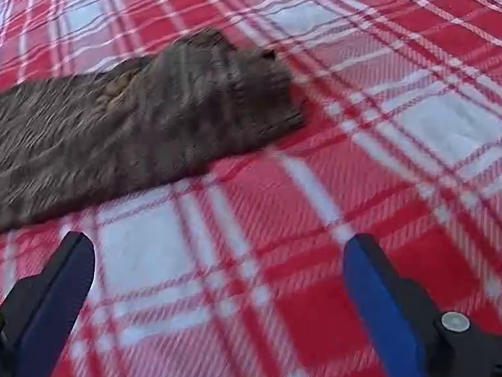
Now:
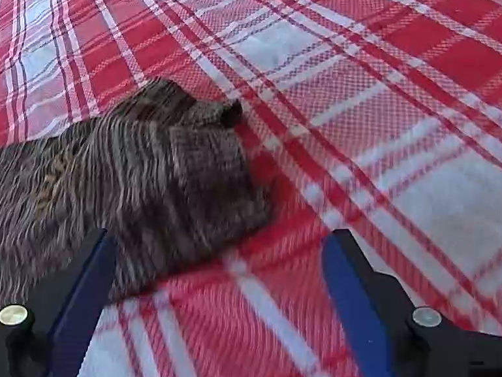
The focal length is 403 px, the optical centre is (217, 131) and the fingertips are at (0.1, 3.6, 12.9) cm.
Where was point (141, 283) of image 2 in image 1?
[196, 162]
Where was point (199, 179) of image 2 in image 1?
[253, 87]
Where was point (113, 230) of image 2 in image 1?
[176, 122]
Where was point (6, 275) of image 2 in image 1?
[61, 167]
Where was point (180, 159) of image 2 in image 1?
[238, 72]
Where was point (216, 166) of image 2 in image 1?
[265, 79]
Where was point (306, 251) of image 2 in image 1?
[329, 144]
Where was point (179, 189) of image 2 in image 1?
[236, 91]
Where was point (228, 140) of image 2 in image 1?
[273, 64]
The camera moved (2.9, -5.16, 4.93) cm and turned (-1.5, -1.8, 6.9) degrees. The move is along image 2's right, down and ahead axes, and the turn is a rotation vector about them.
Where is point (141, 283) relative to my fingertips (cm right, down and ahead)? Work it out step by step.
In image 1: (196, 162)
Lens distortion: significant, but it mostly cancels in the depth
Corrected for the turn = (196, 162) rotated by (1.5, 1.8, -6.9) degrees = (212, 153)
Shift in y = 153 - 283 = -130 px
Pixels from centre = 153 - 131 = 22 px
Depth = (focal length * move down - pixels from centre * move ahead) / shift = (403 * (-5.16) - 22 * 4.93) / (-130) = (-2079.48 - 108.46) / (-130) = -2187.94 / (-130) = 16.8 cm
Right of the camera: about -3.3 cm
Down from the camera: about 6.7 cm
Offset = (right, down, depth) - fingertips = (-3.3, 6.7, 16.8) - (0.1, 3.6, 12.9) = (-3.4, 3.1, 3.9) cm
Between the fingers? no
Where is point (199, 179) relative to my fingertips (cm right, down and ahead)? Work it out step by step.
In image 1: (253, 87)
Lens distortion: small
Corrected for the turn = (253, 87) rotated by (1.5, 1.8, -6.9) degrees = (260, 71)
Shift in y = 71 - 179 = -108 px
Pixels from centre = 71 - 131 = -60 px
Depth = (focal length * move down - pixels from centre * move ahead) / shift = (403 * (-5.16) - (-60) * 4.93) / (-108) = (-2079.48 - (-295.8)) / (-108) = -1783.68 / (-108) = 16.5 cm
Right of the camera = (x - centre x) * depth / focal length = (199 - 217) * 16.5 / 403 = -0.7 cm
Down from the camera = (y - centre y) * depth / focal length = (179 - 131) * 16.5 / 403 = 2.0 cm
Offset = (right, down, depth) - fingertips = (-0.7, 2.0, 16.5) - (0.1, 3.6, 12.9) = (-0.8, -1.6, 3.6) cm
Between the fingers? no
